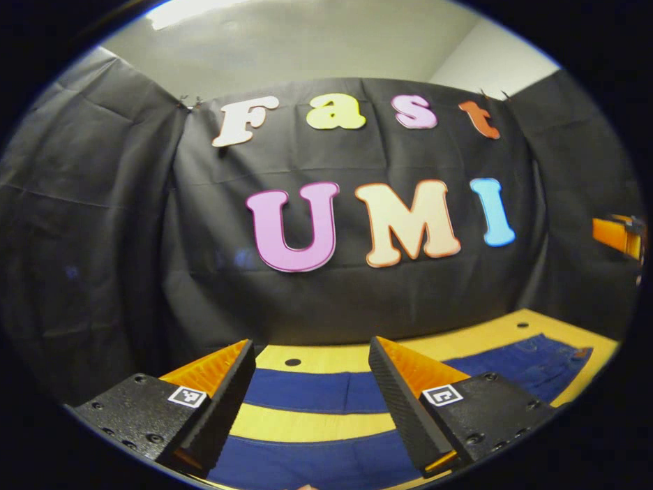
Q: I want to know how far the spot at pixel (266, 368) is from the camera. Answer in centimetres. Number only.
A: 58.1
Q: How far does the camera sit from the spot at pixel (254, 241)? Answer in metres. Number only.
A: 0.743
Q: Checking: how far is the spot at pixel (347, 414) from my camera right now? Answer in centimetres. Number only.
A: 34.3
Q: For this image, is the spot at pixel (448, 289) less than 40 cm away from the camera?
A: Nope.
